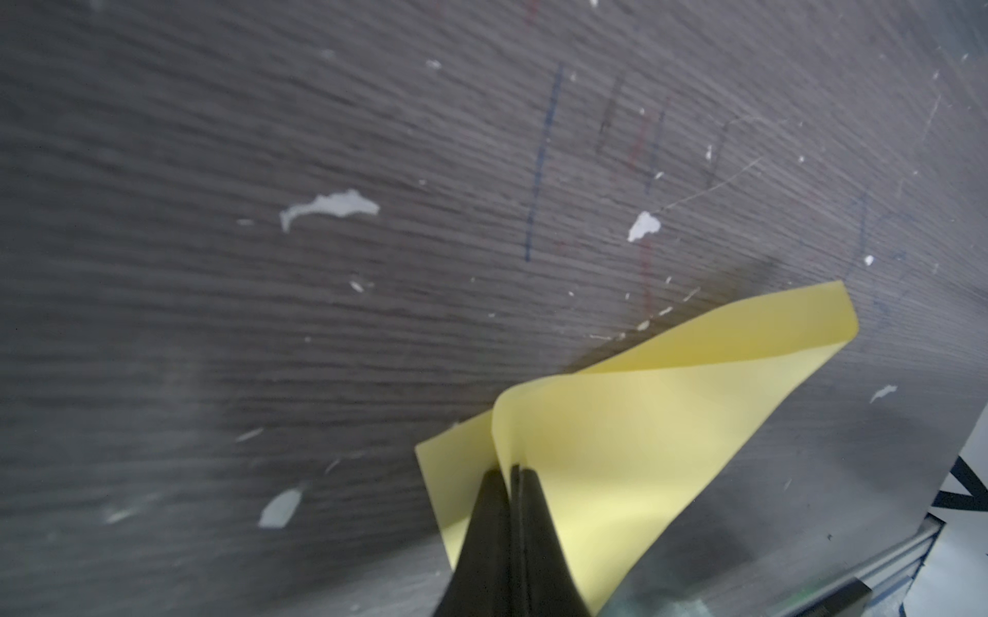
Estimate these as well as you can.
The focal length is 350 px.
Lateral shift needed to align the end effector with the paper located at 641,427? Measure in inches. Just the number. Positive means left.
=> -1.8
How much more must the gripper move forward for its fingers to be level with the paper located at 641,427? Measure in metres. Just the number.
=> 0.021
